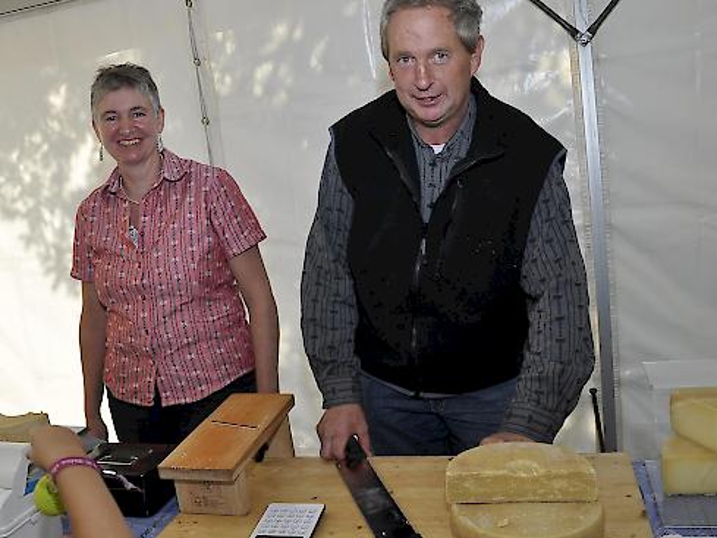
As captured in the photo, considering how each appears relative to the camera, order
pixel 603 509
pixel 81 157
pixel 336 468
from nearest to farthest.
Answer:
pixel 603 509 → pixel 336 468 → pixel 81 157

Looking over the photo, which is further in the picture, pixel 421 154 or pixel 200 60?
pixel 200 60

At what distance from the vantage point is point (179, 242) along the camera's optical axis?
2176 mm

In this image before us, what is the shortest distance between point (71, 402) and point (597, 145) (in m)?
2.88

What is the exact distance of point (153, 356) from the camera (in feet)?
7.24

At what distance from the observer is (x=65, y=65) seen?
11.4 feet

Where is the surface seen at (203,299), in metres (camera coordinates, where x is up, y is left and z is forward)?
(-0.09, 0.47, 2.22)

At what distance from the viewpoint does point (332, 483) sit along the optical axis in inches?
61.5

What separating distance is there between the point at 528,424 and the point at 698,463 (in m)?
0.39

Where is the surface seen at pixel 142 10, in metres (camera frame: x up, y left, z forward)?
(1.16, 0.97, 3.29)

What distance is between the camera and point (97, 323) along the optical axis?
2442 millimetres

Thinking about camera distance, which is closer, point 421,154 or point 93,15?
point 421,154

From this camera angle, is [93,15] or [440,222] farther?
[93,15]

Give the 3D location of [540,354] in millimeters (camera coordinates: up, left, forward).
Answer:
(-202, -430, 1795)

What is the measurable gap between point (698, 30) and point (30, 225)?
3.13m

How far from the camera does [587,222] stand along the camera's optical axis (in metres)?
3.07

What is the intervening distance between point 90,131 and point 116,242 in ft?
4.93

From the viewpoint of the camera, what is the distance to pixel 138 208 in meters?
2.24

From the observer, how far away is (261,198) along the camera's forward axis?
3.36 meters

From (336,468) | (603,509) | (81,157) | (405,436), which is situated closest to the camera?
(603,509)

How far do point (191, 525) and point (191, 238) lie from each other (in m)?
0.97

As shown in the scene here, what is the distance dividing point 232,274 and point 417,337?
72cm

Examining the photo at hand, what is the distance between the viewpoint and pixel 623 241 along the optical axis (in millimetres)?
3049
